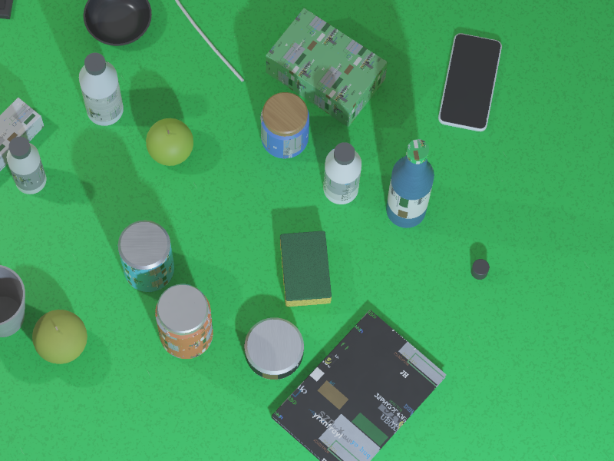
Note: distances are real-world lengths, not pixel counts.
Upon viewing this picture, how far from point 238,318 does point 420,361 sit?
272 mm

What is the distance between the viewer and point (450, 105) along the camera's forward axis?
2.688m

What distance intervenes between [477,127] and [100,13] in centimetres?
60.7

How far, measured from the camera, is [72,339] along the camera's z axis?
8.175ft

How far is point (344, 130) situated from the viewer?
8.792ft

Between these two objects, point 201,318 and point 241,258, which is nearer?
point 201,318

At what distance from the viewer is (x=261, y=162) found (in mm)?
2659

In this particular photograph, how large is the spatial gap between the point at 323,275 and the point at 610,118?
514 mm

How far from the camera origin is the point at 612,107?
2701 mm

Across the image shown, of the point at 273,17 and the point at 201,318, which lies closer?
the point at 201,318

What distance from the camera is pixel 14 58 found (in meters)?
2.710

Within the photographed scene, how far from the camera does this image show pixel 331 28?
2669 mm

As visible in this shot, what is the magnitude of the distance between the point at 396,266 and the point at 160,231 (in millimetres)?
359

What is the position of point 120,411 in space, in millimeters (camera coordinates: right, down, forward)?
(-265, 258, 2523)

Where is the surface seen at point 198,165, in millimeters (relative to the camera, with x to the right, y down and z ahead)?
(-163, -97, 2655)

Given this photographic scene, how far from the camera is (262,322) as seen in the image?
2536 mm

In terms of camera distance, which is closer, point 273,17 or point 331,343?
point 331,343

